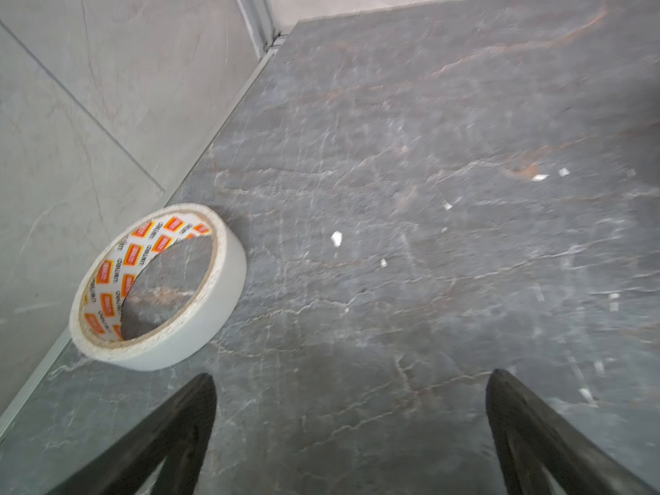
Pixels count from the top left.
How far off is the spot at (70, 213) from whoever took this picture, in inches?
9.7 inches

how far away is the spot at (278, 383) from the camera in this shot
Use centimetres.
14.4 centimetres

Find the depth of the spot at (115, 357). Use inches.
5.8 inches

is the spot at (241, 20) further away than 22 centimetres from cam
yes

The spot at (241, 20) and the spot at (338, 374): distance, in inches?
17.2 inches

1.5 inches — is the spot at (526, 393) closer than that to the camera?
no

